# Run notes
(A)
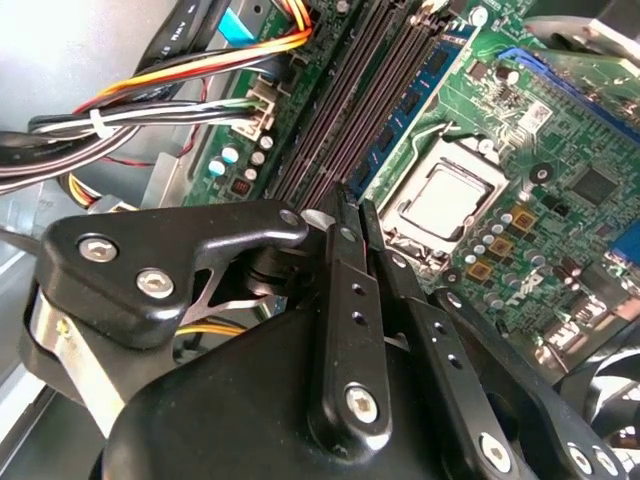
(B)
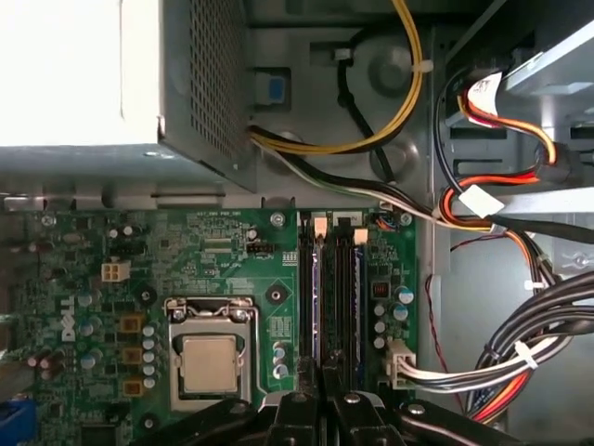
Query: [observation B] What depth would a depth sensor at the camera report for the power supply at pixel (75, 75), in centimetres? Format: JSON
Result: {"answer_cm": 6.7}
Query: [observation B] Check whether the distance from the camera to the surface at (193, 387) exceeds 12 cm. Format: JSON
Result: {"answer": true}
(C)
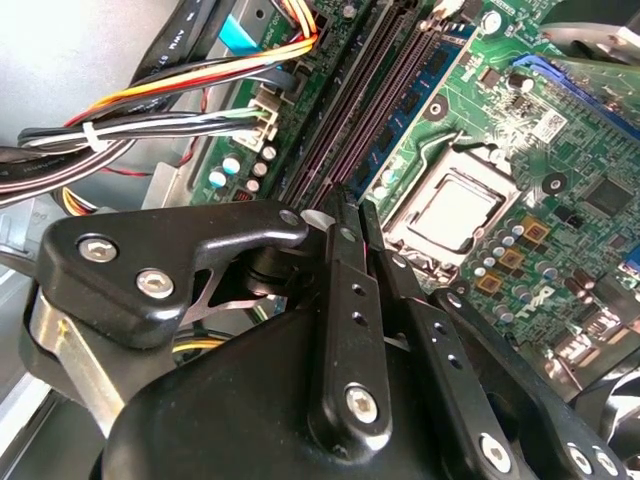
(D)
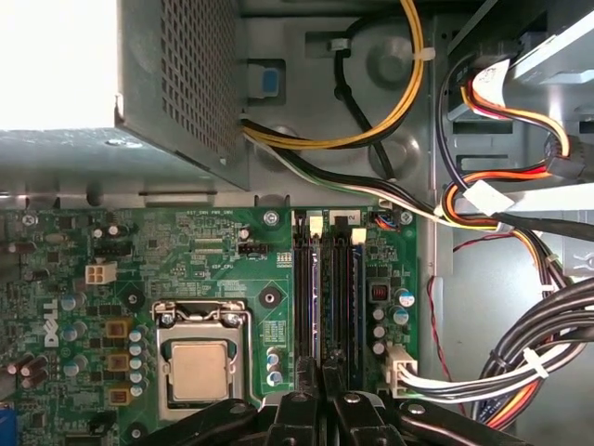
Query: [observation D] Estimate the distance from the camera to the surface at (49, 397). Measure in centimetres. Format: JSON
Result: {"answer_cm": 20.1}
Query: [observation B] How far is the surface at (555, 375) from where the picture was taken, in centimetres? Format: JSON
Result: {"answer_cm": 23.2}
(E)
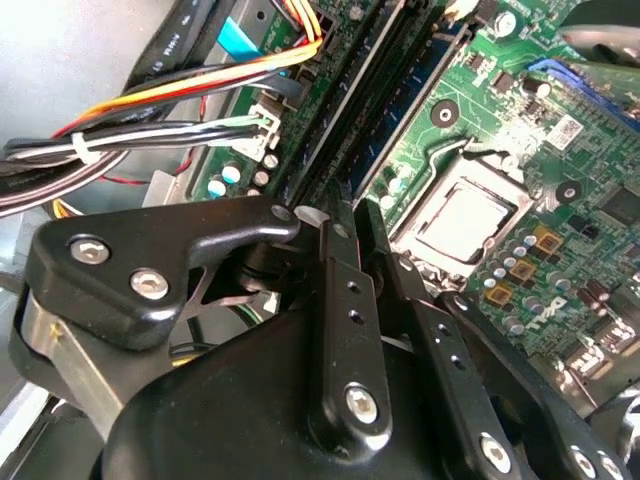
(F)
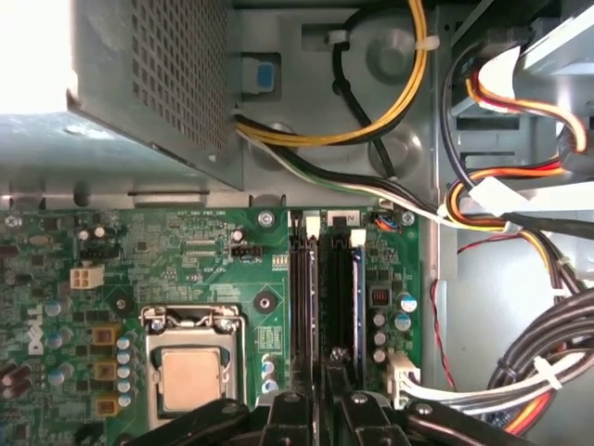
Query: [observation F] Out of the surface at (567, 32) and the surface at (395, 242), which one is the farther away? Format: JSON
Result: {"answer": "surface at (395, 242)"}
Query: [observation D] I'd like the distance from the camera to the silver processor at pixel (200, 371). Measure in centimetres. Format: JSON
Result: {"answer_cm": 19.5}
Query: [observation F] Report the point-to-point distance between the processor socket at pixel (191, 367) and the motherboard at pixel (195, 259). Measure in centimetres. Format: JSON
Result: {"answer_cm": 5.4}
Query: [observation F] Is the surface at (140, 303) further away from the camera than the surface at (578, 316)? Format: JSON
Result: {"answer": true}
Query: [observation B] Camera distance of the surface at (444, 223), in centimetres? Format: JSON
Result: {"answer_cm": 19.6}
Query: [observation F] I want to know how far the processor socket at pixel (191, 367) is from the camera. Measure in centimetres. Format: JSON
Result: {"answer_cm": 18.5}
